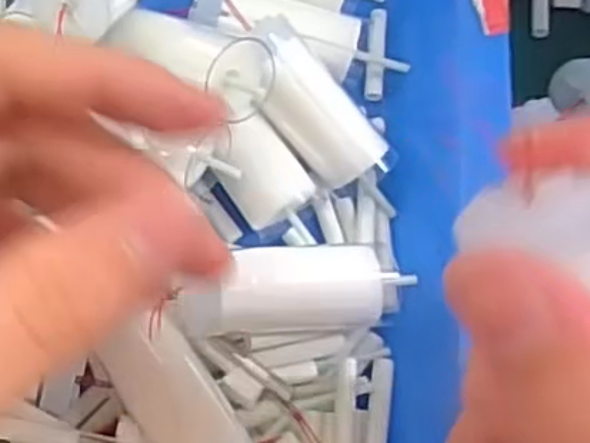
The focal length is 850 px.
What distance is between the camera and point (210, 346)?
0.709 ft

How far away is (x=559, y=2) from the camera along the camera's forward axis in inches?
12.42

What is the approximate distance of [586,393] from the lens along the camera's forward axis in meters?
0.123

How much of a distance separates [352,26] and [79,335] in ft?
0.519

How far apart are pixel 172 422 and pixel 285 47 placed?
100 millimetres

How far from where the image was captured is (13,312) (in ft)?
0.376

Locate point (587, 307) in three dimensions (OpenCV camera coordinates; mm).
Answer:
(37, 11, 125)

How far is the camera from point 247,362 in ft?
0.705

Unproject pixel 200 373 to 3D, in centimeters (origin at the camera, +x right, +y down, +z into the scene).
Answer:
(-2.3, 3.5, 19.8)

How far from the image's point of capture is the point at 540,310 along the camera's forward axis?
0.124 m

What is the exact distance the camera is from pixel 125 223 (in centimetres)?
12.6

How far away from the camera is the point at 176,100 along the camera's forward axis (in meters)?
0.144

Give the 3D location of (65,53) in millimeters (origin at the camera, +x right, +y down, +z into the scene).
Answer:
(-37, -27, 133)

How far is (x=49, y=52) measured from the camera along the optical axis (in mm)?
132
